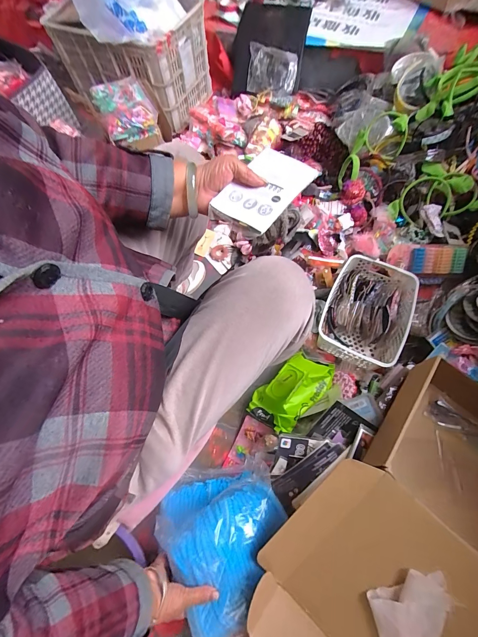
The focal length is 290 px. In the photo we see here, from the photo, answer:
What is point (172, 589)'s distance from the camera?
0.44 metres

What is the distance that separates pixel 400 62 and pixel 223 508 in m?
1.33

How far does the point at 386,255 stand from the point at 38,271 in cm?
84.4

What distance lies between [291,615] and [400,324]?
2.048 ft

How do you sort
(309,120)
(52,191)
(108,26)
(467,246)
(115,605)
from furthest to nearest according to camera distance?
(309,120) → (108,26) → (467,246) → (115,605) → (52,191)

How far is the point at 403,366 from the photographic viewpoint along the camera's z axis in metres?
0.67

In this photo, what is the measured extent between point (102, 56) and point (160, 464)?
4.838ft

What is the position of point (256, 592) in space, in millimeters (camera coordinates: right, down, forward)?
(28, 435, 455)

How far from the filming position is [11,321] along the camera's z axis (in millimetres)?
163

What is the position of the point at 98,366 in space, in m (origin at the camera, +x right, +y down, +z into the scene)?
(-0.098, 0.034, 0.201)

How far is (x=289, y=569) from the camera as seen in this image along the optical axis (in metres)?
0.47

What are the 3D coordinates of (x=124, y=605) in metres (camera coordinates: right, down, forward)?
(-0.139, 0.349, 0.349)

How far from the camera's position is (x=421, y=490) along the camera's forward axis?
52.6cm

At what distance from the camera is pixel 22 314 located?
170 mm

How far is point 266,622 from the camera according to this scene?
44.8cm

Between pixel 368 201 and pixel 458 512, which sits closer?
pixel 458 512

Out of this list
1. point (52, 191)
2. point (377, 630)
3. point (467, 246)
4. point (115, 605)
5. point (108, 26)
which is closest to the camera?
point (52, 191)

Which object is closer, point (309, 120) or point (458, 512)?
point (458, 512)

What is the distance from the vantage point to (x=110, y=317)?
0.693 feet

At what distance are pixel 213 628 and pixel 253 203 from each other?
65.0cm

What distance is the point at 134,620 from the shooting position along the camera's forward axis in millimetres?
356

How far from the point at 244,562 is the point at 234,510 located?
7.4 cm

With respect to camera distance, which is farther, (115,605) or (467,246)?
(467,246)
